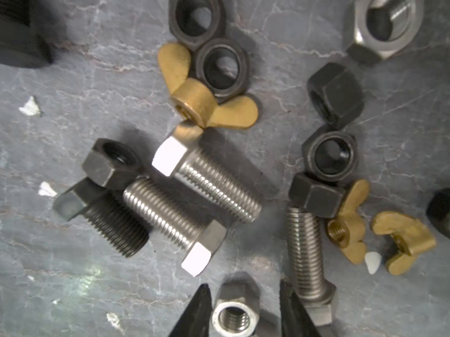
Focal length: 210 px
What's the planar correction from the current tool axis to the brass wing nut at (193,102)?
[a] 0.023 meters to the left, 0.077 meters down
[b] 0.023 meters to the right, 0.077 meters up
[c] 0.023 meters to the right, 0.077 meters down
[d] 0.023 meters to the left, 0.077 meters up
d
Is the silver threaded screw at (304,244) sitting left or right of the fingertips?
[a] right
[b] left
a
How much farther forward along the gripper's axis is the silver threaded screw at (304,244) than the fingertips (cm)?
1.3 centimeters.
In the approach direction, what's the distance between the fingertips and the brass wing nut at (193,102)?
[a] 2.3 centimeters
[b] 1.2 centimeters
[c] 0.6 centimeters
a
